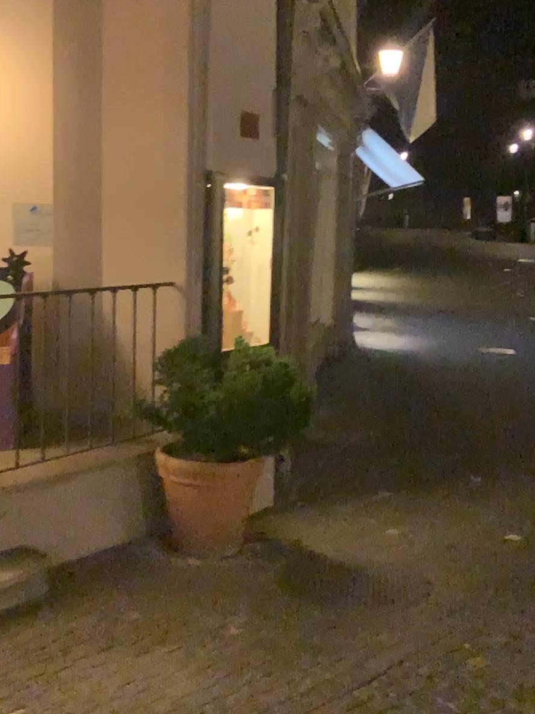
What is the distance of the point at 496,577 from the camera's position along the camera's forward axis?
15.1 ft

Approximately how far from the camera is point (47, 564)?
4.42 metres

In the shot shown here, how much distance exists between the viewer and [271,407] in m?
4.68

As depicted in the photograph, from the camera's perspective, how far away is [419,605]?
14.0ft

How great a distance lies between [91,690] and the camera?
344 cm

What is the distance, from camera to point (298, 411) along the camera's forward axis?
4788 millimetres

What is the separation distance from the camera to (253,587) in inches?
174

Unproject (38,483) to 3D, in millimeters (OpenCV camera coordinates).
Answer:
(-1070, 583, 4593)

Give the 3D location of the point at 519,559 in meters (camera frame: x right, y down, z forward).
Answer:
(1.25, 1.00, 4.85)

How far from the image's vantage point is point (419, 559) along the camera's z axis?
190 inches

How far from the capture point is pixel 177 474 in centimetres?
473

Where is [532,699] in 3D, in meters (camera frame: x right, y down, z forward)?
(0.93, 1.19, 3.45)
